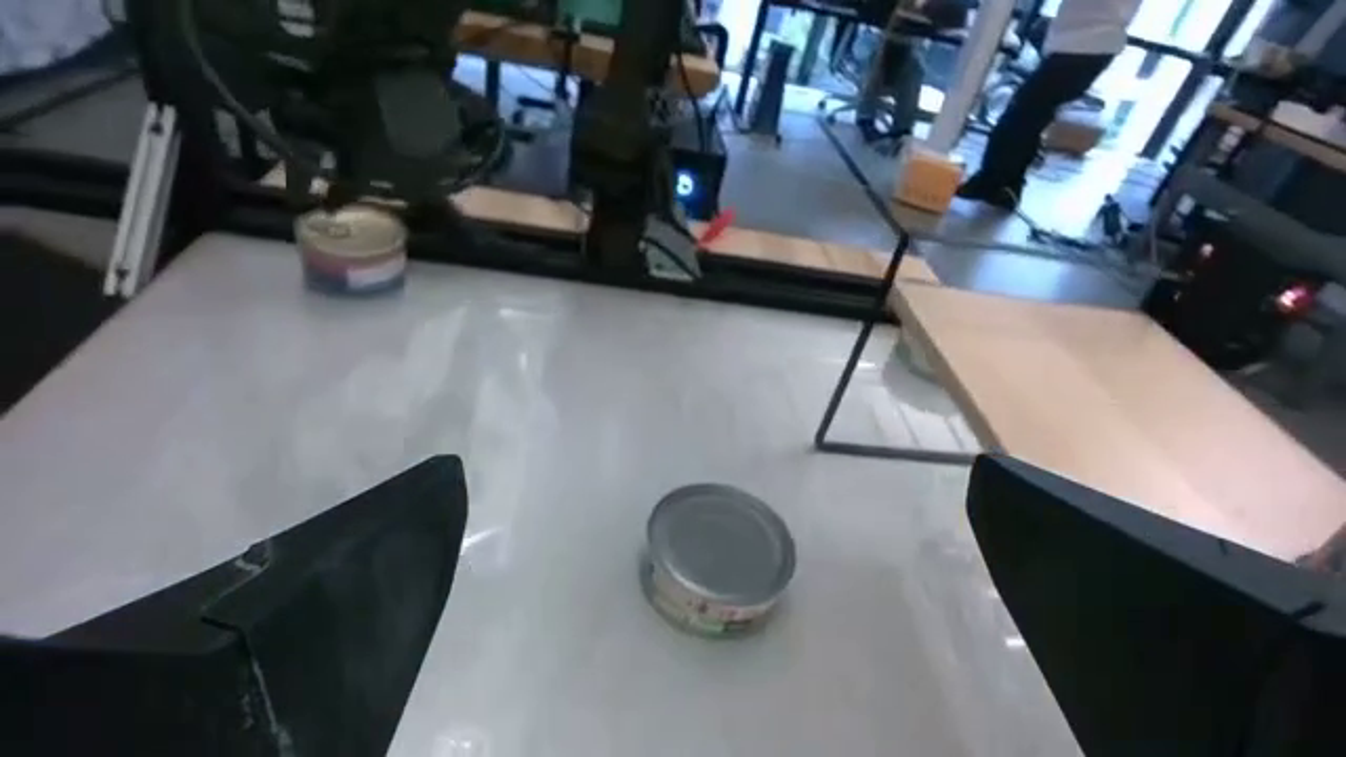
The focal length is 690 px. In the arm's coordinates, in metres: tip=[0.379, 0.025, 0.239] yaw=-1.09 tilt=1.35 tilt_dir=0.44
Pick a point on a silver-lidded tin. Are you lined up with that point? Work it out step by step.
Silver-lidded tin: at (718, 566)
Spot straight below the gripper: below the picture
Gap right in the picture ≈ 0.053 m
Gap up in the picture ≈ 0.174 m
Picture right, in the arm's axes = (cos(yaw), sin(yaw)) = (cos(-1.09), sin(-1.09)) = (0.462, -0.887)
Picture up, in the arm's axes = (-sin(yaw), cos(yaw)) = (0.887, 0.462)
Move = gap right × picture right + gap up × picture up = 0.053 × (0.462, -0.887) + 0.174 × (0.887, 0.462) = (0.179, 0.033) m
Goal = tip + move = (0.379, 0.025) + (0.179, 0.033) = (0.558, 0.058) m
Length of the move = √(0.179² + 0.033²) = 0.182 m
Lined up (within 0.02 m)? 0.182 ≥ 0.02, so no
